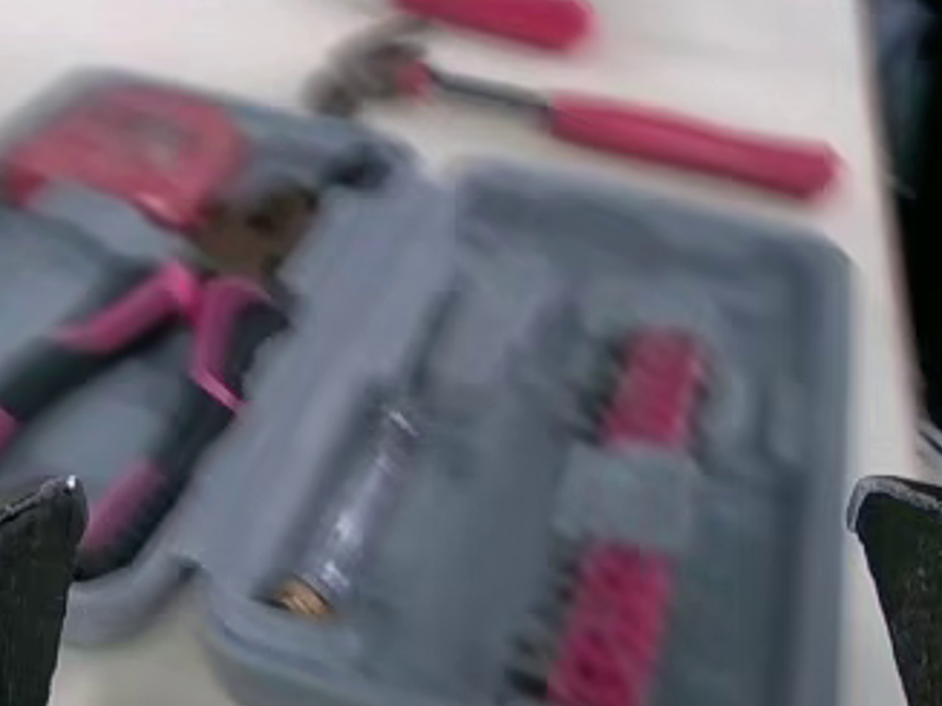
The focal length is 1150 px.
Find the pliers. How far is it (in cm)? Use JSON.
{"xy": [220, 292], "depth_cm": 29.0}
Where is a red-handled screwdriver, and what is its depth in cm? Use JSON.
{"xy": [531, 12], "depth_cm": 45.2}
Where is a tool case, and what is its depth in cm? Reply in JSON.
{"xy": [583, 623], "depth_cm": 22.1}
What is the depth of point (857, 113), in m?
0.43
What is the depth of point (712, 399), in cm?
28.0
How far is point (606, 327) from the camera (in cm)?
29.9
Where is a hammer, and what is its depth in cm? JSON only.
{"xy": [378, 67], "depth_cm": 41.9}
